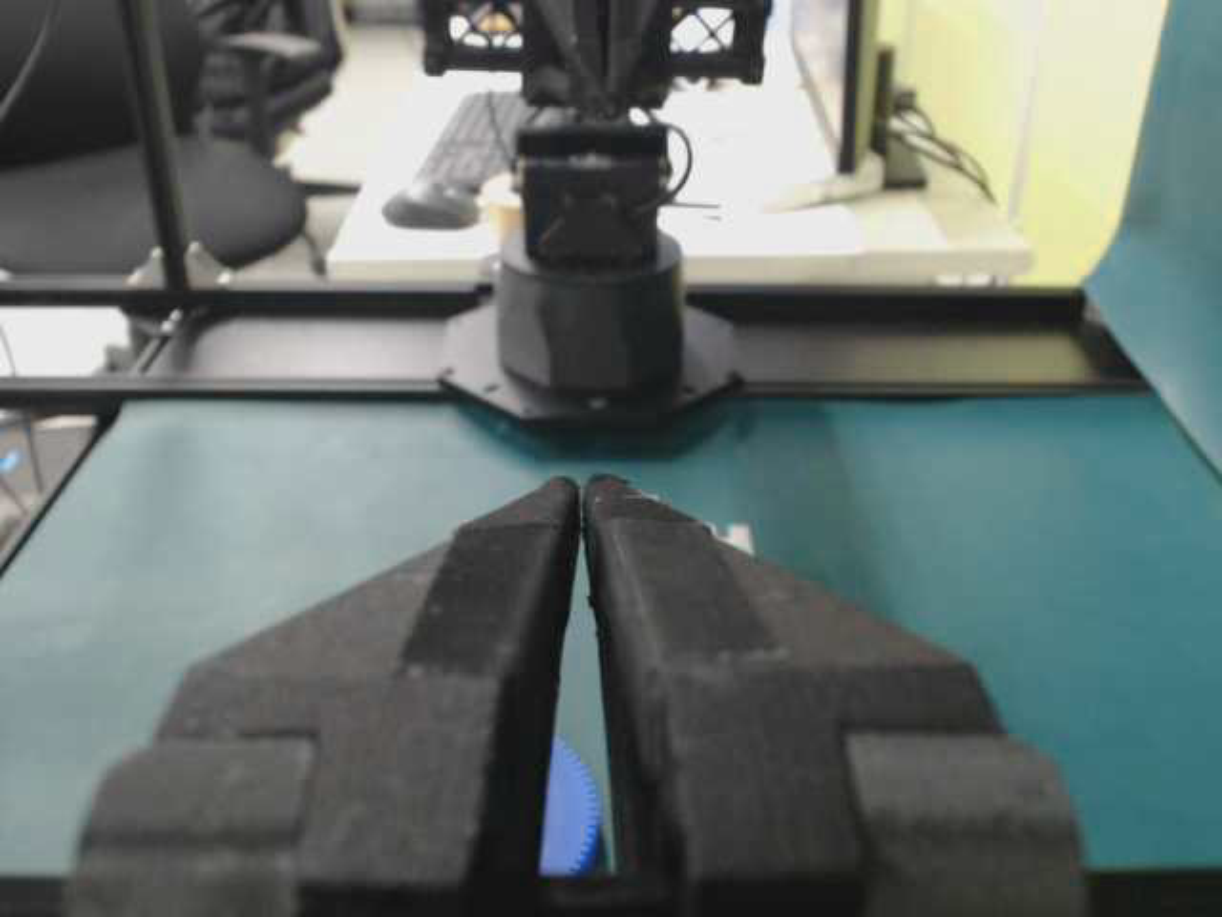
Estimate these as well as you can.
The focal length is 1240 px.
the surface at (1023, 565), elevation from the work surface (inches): 0.0
